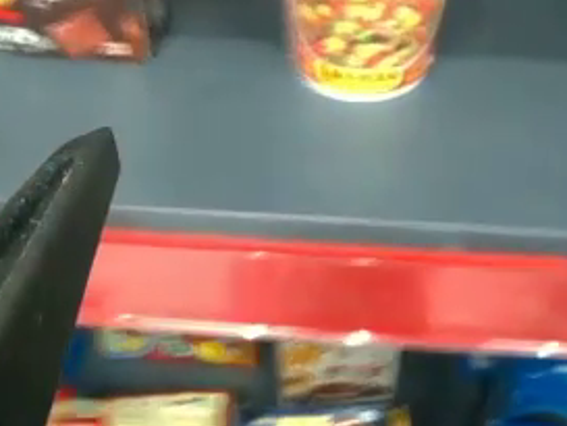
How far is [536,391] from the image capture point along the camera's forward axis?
1.726ft

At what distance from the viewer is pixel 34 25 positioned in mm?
323

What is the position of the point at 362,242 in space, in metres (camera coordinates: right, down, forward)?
(0.031, 0.011, 0.258)

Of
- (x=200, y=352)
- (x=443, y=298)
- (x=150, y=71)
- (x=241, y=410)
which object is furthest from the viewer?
(x=200, y=352)

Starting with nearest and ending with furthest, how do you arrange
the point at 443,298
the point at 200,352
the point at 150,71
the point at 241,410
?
the point at 443,298, the point at 150,71, the point at 241,410, the point at 200,352

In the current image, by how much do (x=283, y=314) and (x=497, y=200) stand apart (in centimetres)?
9.5

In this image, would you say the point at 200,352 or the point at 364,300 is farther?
the point at 200,352

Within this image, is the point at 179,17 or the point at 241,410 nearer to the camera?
the point at 179,17

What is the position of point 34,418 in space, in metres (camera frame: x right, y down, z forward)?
(-0.033, 0.027, 0.094)

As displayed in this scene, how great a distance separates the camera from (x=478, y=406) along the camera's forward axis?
0.648 metres

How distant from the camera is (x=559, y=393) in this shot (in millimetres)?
525

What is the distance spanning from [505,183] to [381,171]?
2.00 inches

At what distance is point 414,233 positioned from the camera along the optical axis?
25.5cm

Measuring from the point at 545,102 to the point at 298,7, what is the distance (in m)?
0.124

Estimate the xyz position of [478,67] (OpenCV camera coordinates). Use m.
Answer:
(0.098, -0.072, 0.334)

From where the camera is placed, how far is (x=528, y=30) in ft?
1.185

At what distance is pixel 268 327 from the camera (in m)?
0.266

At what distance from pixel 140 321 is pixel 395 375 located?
404 millimetres

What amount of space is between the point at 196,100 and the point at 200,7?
0.278 ft

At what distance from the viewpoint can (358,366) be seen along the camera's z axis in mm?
614

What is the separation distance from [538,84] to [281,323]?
6.85 inches

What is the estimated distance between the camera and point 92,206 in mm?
115
